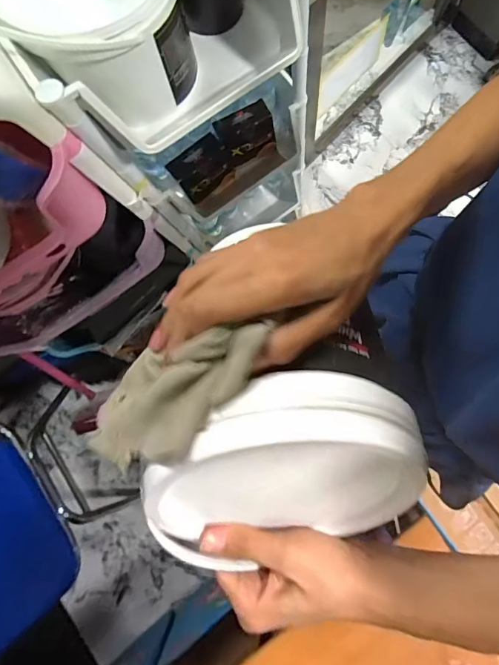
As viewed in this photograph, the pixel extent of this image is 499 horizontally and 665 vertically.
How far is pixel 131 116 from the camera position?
1.804 ft

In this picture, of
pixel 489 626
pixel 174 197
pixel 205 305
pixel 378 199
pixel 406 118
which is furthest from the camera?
pixel 406 118

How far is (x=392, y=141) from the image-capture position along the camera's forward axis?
1656 millimetres

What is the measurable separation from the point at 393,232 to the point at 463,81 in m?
2.009

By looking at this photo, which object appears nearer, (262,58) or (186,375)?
(186,375)

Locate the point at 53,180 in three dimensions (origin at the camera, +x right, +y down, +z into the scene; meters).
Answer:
(-0.214, -0.177, 0.471)

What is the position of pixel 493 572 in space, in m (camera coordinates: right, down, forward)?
(0.199, 0.181, 0.369)

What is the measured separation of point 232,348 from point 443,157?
217 millimetres

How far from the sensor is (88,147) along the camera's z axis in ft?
1.669

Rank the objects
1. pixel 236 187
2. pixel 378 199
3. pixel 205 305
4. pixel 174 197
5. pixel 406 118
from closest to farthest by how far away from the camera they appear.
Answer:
1. pixel 205 305
2. pixel 378 199
3. pixel 174 197
4. pixel 236 187
5. pixel 406 118

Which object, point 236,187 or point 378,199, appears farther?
point 236,187

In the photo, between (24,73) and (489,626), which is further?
(24,73)

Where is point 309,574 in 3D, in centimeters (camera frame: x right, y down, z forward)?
(5.0, 16.6, 36.3)

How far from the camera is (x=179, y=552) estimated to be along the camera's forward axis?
374mm

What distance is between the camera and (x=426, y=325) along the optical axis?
1.495ft

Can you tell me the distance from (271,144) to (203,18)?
0.317 metres

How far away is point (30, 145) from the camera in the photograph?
16.66 inches

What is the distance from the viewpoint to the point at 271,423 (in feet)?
0.841

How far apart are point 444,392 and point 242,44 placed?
56.0cm

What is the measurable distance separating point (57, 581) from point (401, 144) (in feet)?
6.097

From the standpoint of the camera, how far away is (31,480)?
1.337m

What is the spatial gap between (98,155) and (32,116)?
126mm

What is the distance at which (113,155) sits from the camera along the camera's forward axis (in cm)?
53.3
